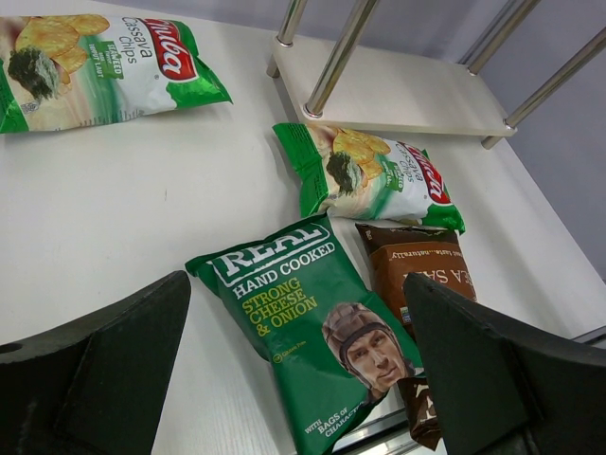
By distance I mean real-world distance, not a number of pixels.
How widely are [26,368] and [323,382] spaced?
12.57 inches

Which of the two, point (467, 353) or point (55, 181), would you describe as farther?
point (55, 181)

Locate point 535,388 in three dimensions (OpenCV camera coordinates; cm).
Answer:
(4.2, 2.9, 6.7)

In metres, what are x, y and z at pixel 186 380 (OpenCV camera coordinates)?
(-0.117, 0.148, 0.364)

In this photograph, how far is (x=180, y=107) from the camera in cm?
50.2

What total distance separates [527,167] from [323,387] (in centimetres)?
80.3

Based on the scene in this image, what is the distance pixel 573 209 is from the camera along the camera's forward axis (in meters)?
0.80

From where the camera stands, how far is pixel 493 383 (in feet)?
0.27

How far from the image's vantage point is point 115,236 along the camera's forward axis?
0.41 metres

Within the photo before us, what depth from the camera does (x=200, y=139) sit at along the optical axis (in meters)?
0.53

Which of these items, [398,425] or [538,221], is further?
[538,221]

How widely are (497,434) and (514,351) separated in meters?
0.02

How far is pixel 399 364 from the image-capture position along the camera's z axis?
1.234ft

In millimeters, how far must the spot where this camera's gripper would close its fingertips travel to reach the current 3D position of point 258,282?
231

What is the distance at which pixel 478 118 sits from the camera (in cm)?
72.4

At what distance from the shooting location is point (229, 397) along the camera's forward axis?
1.215ft

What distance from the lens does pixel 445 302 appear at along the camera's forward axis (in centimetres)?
10.9

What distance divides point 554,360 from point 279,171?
20.02 inches

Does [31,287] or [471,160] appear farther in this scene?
[471,160]

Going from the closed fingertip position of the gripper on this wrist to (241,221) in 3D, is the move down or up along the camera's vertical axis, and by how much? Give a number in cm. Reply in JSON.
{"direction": "up", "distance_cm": 3.2}

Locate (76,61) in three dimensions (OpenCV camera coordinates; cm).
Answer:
(-25.8, -19.2, 41.3)

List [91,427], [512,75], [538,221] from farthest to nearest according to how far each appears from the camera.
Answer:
[512,75] > [538,221] > [91,427]

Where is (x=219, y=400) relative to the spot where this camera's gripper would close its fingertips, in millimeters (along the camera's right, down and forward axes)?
(-83, 149, 216)

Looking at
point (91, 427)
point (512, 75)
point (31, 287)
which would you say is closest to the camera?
point (91, 427)

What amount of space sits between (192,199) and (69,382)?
419mm

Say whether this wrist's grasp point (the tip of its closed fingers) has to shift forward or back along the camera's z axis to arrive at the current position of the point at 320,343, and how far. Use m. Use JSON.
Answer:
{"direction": "forward", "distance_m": 0.217}

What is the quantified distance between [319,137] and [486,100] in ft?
1.57
